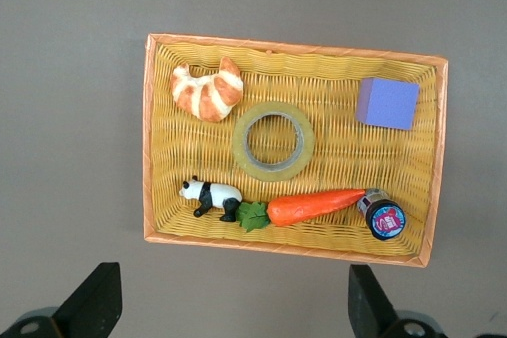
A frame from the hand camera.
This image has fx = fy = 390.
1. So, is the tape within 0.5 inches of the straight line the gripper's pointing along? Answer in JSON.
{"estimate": false}
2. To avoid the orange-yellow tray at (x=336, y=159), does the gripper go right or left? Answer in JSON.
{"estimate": "left"}
